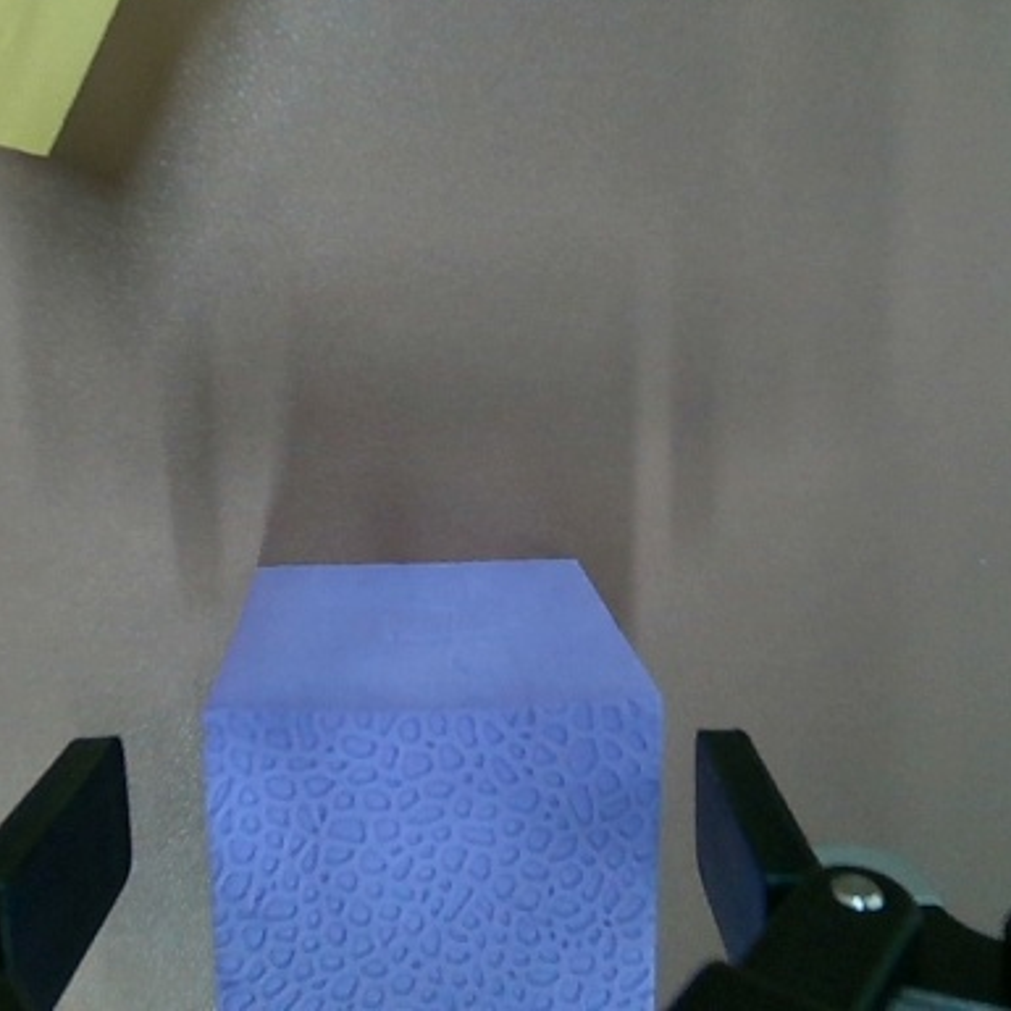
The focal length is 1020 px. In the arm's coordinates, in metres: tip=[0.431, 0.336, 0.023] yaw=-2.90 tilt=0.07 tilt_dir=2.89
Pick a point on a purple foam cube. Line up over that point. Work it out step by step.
Purple foam cube: at (434, 791)
Going straight down, the gripper lands at: (411, 754)
Gap right in the picture ≈ 0.003 m
Gap up in the picture ≈ 0.013 m (measured parallel to the ground, though from here the point appears below the landing spot)
Picture right, in the arm's axes = (cos(yaw), sin(yaw)) = (cos(-2.90), sin(-2.90)) = (-0.971, -0.239)
Picture up, in the arm's axes = (-sin(yaw), cos(yaw)) = (0.239, -0.971)
Move = gap right × picture right + gap up × picture up = 0.003 × (-0.971, -0.239) + 0.013 × (0.239, -0.971) = (0.000, -0.013) m
New position = tip + move = (0.431, 0.336) + (0.000, -0.013) = (0.431, 0.323) m
Length of the move = √(0.000² + (-0.013)²) = 0.013 m
Lined up already (within 0.02 m)? 0.013 < 0.02, so yes
